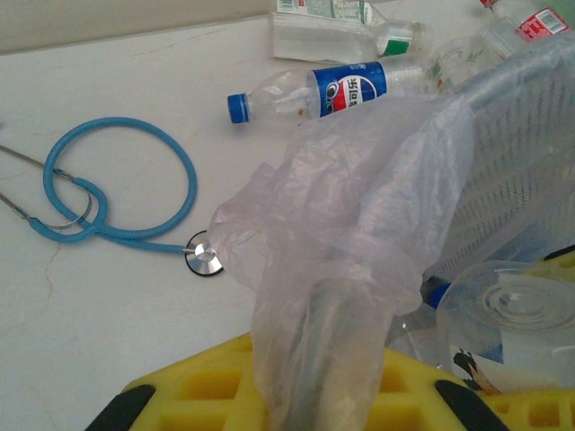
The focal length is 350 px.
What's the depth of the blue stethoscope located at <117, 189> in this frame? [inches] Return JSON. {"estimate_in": 14.5}
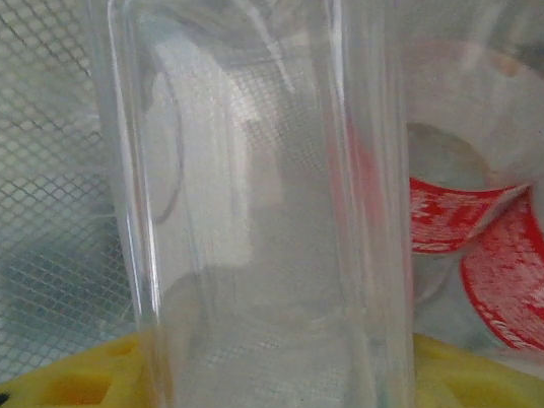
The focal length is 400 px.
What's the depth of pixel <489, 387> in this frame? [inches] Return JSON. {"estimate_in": 2.5}
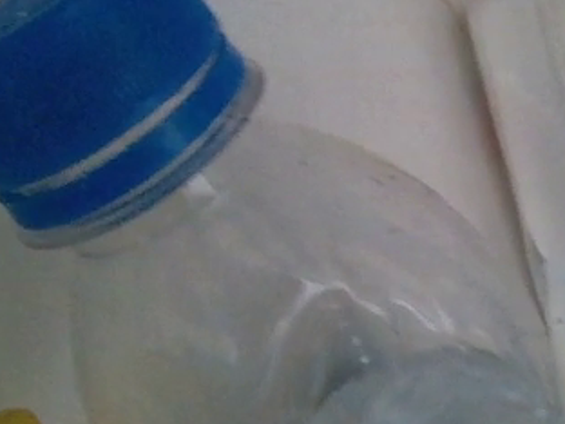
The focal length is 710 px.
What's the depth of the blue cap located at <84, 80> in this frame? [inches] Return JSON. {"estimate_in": 2.6}
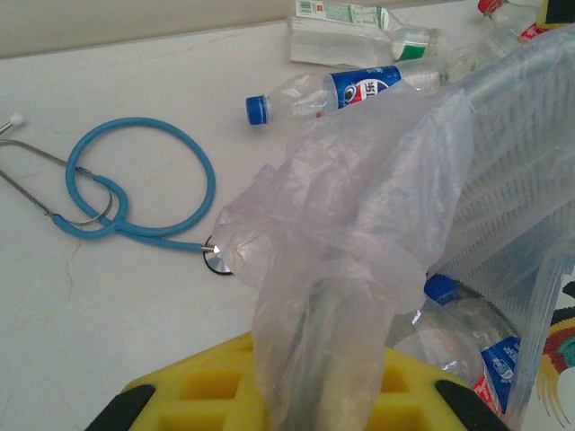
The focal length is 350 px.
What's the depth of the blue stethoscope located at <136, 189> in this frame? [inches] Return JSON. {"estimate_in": 14.8}
